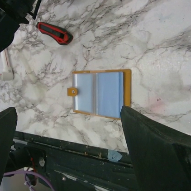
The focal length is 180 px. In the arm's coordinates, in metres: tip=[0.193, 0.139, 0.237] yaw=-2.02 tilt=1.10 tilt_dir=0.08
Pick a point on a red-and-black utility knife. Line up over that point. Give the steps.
Red-and-black utility knife: pixel (55, 32)
Spot straight below the gripper: (163, 97)
Gap right in the picture ≈ -0.261 m
Gap up in the picture ≈ 0.167 m
Picture right, in the arm's axes = (cos(yaw), sin(yaw)) = (cos(-2.02), sin(-2.02)) = (-0.434, -0.901)
Picture up, in the arm's axes = (-sin(yaw), cos(yaw)) = (0.901, -0.434)
Move = gap right × picture right + gap up × picture up = -0.261 × (-0.434, -0.901) + 0.167 × (0.901, -0.434) = (0.264, 0.163) m
New position = tip + move = (0.193, 0.139) + (0.264, 0.163) = (0.457, 0.302) m
Distance to move = √(0.264² + 0.163²) = 0.310 m
Lined up to begin with (within 0.02 m)? 0.310 ≥ 0.02, so no
